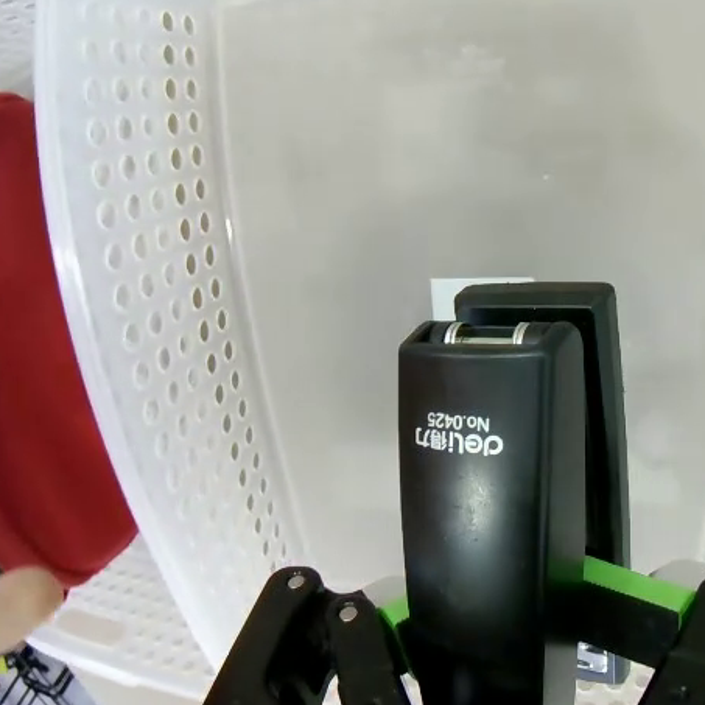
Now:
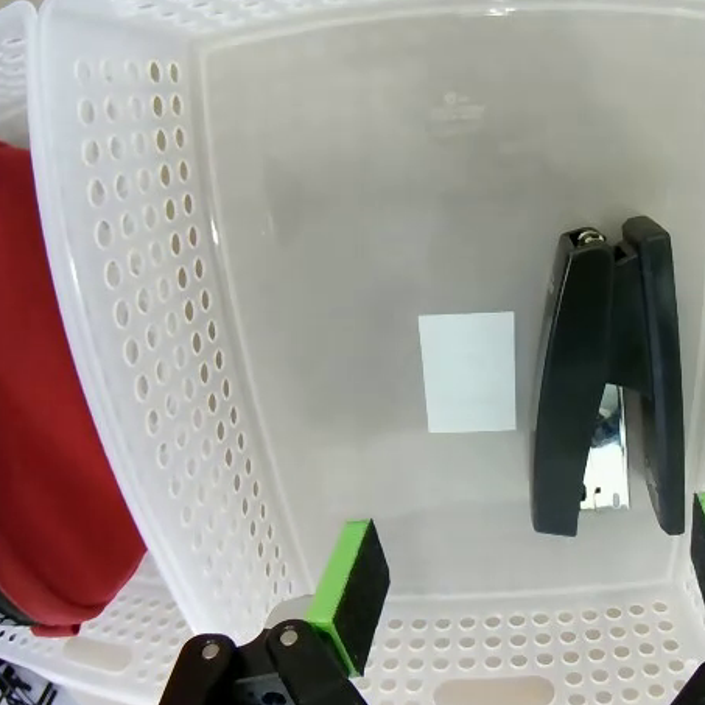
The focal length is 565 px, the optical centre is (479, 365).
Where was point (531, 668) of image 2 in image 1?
hidden
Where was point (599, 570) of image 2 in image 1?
hidden
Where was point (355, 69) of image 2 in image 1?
[372, 19]
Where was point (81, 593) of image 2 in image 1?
[69, 559]
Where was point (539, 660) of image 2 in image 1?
hidden
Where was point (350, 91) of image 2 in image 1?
[367, 41]
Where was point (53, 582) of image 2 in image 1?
[39, 543]
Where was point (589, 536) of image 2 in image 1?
hidden
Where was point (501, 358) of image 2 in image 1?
hidden
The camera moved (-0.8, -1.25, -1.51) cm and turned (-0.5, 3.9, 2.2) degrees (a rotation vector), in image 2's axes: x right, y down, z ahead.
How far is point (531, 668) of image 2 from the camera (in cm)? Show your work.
In image 1: hidden, so can't triangulate
Depth by eye ≈ 23.1 cm
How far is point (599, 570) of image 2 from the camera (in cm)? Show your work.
In image 1: hidden, so can't triangulate
Depth by eye ≈ 25.6 cm
